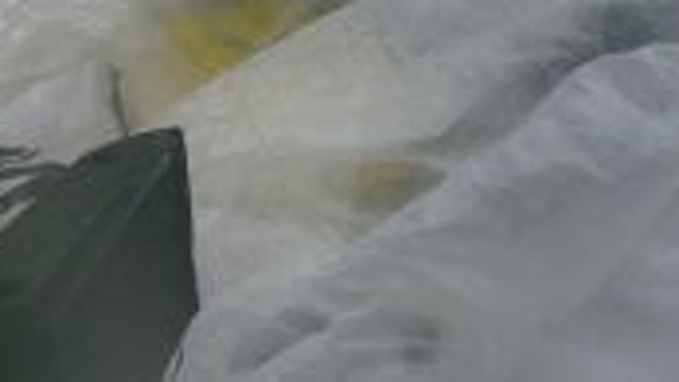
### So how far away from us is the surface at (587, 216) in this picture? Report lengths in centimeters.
16.7 centimeters

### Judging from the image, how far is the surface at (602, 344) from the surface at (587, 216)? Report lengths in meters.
0.049 meters

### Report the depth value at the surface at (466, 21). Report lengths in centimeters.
22.3 centimeters

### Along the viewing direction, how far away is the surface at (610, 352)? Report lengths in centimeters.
20.0 centimeters

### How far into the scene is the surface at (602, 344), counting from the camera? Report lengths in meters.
0.201 meters

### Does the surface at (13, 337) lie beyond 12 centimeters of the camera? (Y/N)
N

